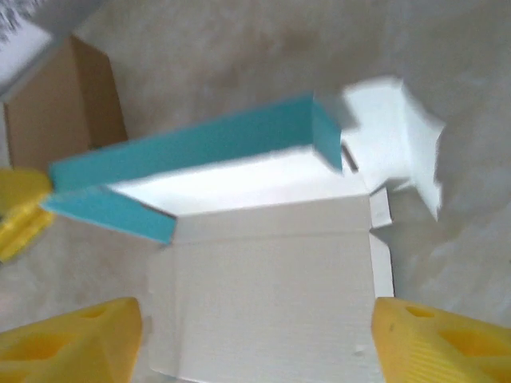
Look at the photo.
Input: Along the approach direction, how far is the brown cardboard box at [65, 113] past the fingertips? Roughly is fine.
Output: ~28 cm
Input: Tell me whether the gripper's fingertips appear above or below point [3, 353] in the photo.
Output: above
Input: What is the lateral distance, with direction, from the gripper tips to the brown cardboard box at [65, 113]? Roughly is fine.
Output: 21 cm to the left
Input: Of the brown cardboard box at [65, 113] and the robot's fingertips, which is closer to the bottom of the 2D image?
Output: the robot's fingertips
